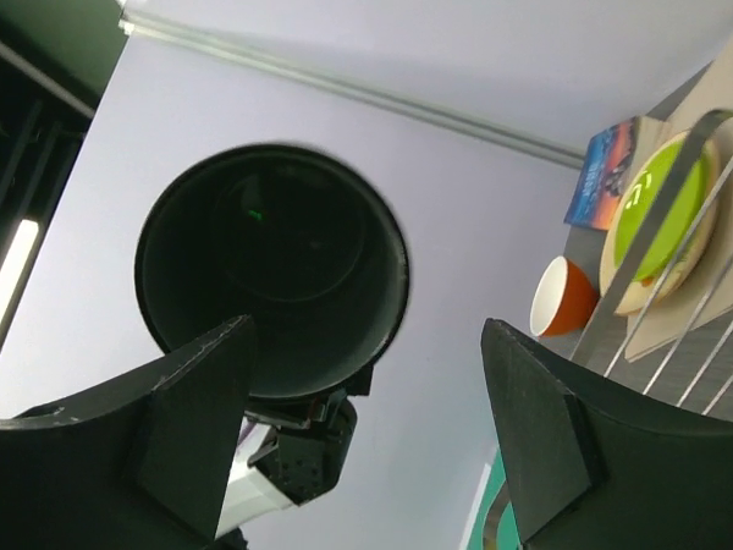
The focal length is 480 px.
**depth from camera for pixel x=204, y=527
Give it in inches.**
4.2 in

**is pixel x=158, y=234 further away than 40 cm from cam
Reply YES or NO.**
NO

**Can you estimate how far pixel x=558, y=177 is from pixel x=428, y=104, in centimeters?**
27.6 cm

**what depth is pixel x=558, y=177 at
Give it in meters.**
0.869 m

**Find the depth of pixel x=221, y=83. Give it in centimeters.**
89.9 cm

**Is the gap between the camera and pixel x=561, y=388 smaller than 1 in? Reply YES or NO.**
NO

